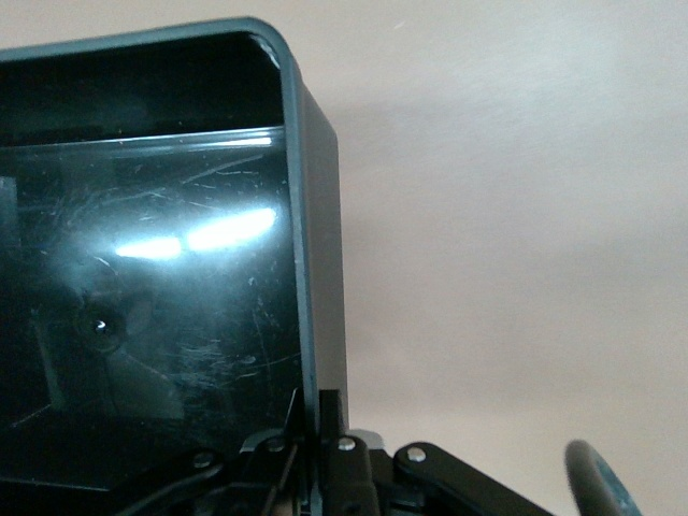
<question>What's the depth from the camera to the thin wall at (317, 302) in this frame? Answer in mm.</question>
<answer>129 millimeters</answer>
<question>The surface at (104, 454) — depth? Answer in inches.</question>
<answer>9.8 inches</answer>
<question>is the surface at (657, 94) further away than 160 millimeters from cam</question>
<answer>yes</answer>
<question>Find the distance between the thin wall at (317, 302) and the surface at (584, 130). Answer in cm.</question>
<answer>28.4 centimeters</answer>
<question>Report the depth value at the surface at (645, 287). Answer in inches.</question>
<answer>13.0 inches</answer>
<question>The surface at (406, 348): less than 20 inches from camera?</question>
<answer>yes</answer>
